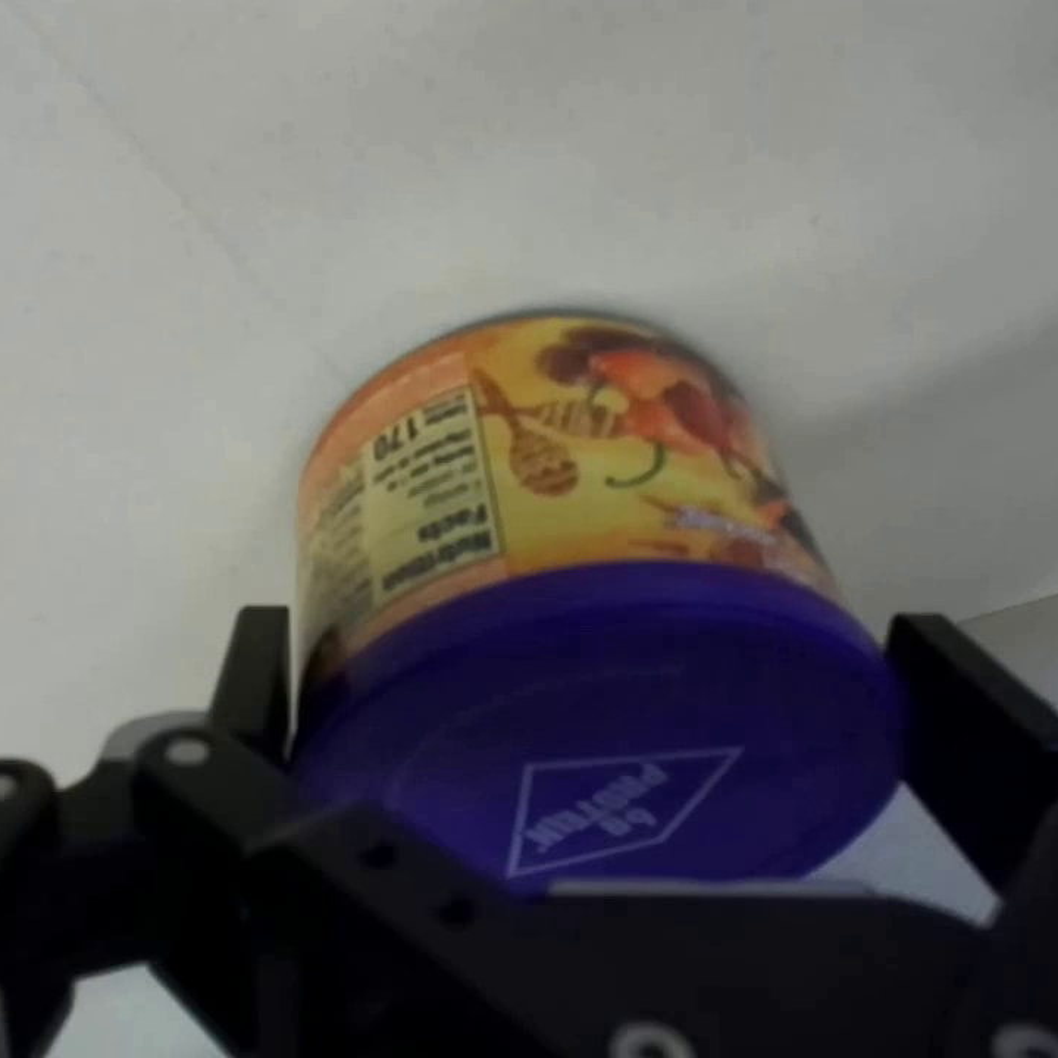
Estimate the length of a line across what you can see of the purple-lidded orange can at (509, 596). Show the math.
Actual size ≈ 7.5 cm
Opposite edges: (299, 596), (838, 596)
Size in the image = 838 − 299 = 539 px
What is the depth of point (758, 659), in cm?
13.3
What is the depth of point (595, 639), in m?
0.130
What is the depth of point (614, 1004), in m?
0.072
